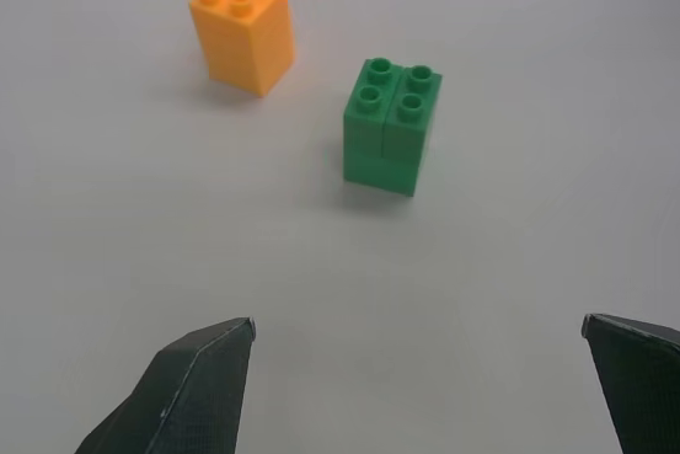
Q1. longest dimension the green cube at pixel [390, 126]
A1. ~4.7 cm

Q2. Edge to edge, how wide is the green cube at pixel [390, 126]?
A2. ~3.0 cm

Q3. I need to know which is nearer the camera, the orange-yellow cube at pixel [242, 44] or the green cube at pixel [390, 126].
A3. the green cube

